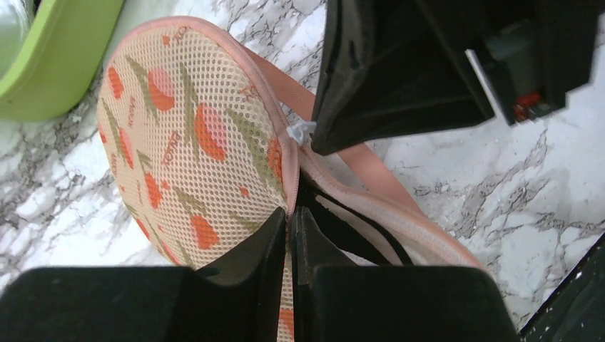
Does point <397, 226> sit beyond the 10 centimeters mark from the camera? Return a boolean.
true
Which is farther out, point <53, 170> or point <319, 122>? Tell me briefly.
Farther: point <53, 170>
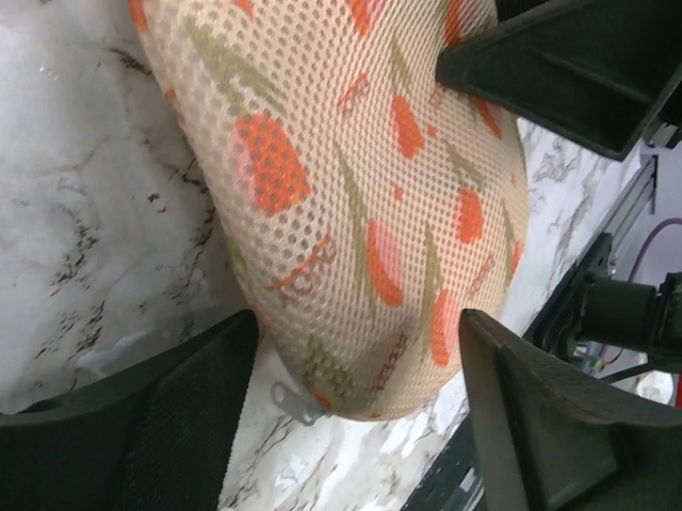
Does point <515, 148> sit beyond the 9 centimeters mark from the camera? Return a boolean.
true
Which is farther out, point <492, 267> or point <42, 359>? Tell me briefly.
Farther: point <492, 267>
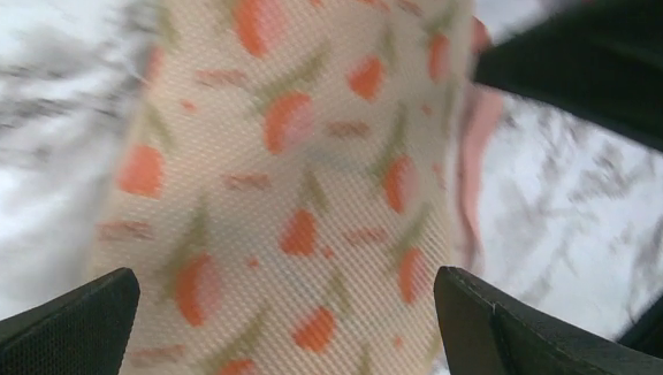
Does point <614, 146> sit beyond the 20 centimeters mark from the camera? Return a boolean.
true
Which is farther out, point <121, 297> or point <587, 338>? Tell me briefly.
Farther: point <121, 297>
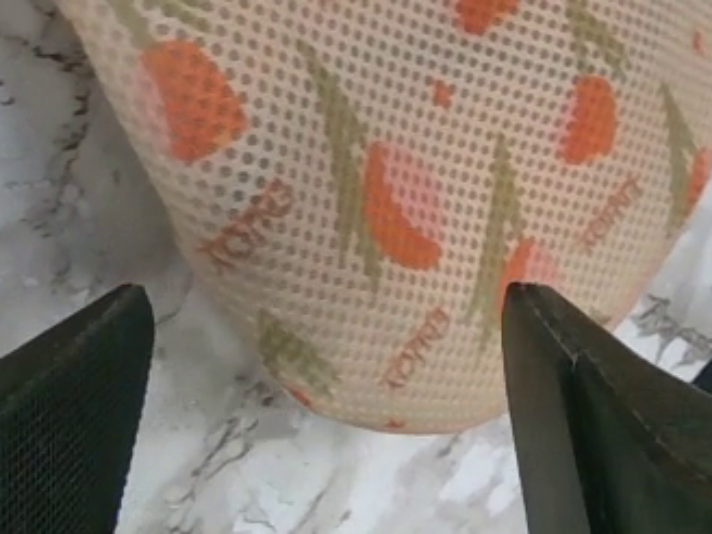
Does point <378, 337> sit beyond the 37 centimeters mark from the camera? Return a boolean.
false
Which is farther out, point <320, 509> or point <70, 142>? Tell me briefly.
Farther: point <320, 509>
